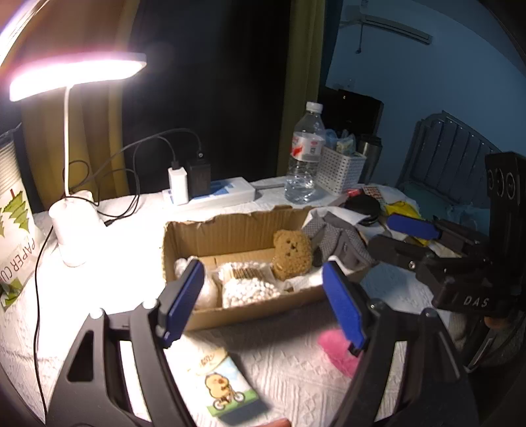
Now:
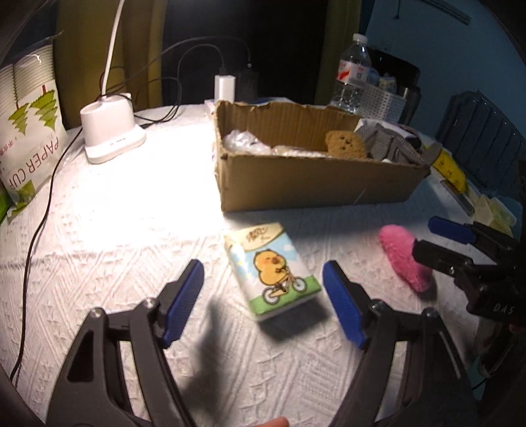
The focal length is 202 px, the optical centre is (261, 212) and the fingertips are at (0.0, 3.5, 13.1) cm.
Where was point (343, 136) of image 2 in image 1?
[289, 240]
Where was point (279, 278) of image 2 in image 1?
[224, 393]
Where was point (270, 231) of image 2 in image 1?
[216, 358]
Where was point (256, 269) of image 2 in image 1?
[207, 387]
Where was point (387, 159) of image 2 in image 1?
[335, 256]
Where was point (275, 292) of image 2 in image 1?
[222, 403]
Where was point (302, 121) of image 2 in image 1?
[249, 227]
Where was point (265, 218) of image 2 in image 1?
[217, 335]
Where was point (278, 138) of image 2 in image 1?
[227, 245]
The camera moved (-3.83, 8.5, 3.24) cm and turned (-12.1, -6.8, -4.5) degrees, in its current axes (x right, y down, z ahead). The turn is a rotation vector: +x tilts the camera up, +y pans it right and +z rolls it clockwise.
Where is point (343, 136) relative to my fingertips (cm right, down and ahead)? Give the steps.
In image 1: (289, 240)
Lens distortion: too large to triangulate
Estimated depth ~ 23.9 cm
Right of the camera ~ 10.9 cm
Down from the camera ~ -10.0 cm
Offset = (right, down, depth) - fingertips = (10.9, -10.0, 23.9) - (0.0, 3.5, 13.1) = (10.9, -13.5, 10.8) cm
Would closing now pinch that exact spot? no
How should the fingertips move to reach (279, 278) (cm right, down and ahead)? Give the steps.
In image 1: (224, 393)
Lens distortion: too large to triangulate
Estimated depth ~ 12.0 cm
Right of the camera ~ 1.2 cm
Down from the camera ~ 4.1 cm
Offset = (right, down, depth) - fingertips = (1.2, 4.1, 12.0) - (0.0, 3.5, 13.1) = (1.2, 0.6, -1.1) cm
Would closing now pinch that exact spot? yes
